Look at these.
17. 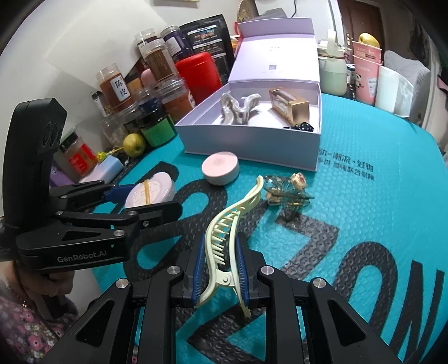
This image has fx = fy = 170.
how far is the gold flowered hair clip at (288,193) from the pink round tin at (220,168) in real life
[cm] I'd say 9.4 centimeters.
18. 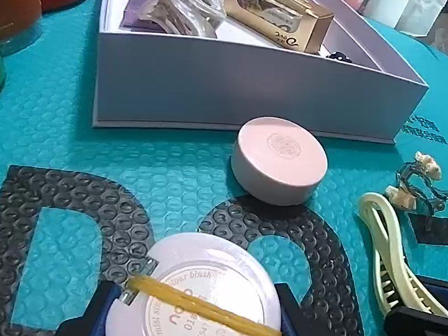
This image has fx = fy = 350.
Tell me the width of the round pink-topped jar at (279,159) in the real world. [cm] About 4.7 centimeters, judging by the image.
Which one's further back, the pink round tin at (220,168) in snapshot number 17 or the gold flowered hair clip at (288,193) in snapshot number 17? The pink round tin is further away.
